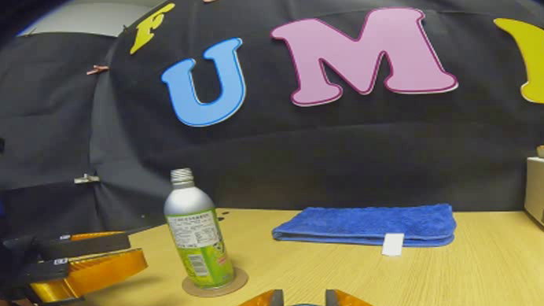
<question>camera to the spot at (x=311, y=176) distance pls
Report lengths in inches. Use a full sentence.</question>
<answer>The z-distance from the camera to the spot at (x=311, y=176) is 20.7 inches.</answer>
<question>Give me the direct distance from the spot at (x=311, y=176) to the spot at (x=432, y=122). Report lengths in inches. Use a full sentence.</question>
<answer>The spot at (x=432, y=122) lies at a distance from the spot at (x=311, y=176) of about 11.6 inches.</answer>
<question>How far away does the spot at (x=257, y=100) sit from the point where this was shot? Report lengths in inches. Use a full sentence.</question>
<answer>The distance from the camera to the spot at (x=257, y=100) is 21.4 inches.</answer>
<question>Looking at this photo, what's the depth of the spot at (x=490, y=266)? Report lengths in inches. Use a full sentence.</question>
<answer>From where the picture was taken, the spot at (x=490, y=266) is about 6.1 inches away.</answer>
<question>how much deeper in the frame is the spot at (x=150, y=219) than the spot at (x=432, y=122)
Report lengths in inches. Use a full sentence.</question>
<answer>Behind the spot at (x=432, y=122), at a greater camera distance, sits the spot at (x=150, y=219), by 15.2 inches.</answer>
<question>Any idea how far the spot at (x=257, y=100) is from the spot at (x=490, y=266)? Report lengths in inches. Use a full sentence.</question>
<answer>From the spot at (x=257, y=100) to the spot at (x=490, y=266) it is 22.1 inches.</answer>
